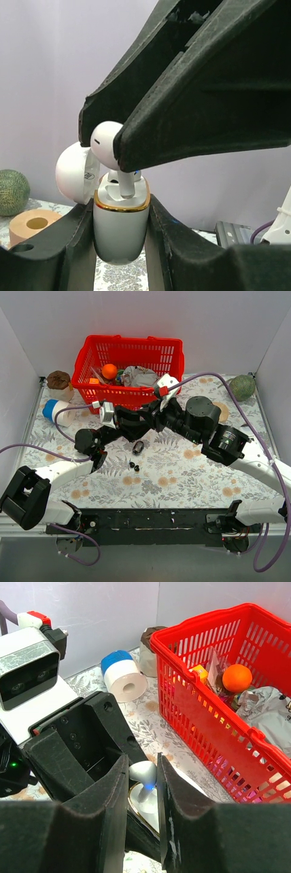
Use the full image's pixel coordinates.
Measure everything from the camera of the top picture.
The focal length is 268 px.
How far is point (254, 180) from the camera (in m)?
0.715
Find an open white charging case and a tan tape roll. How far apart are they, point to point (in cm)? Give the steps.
Open white charging case: at (120, 231), depth: about 10.9 cm
Tan tape roll: at (36, 222), depth: about 53.0 cm
Gap across the image: about 19.3 cm
Depth gap = 53.0 - 10.9 = 42.1 cm
Distance = sqrt(gap across the image^2 + depth gap^2) = sqrt(19.3^2 + 42.1^2) = 46.3 cm
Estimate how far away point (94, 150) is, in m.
0.093
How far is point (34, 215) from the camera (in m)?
0.544
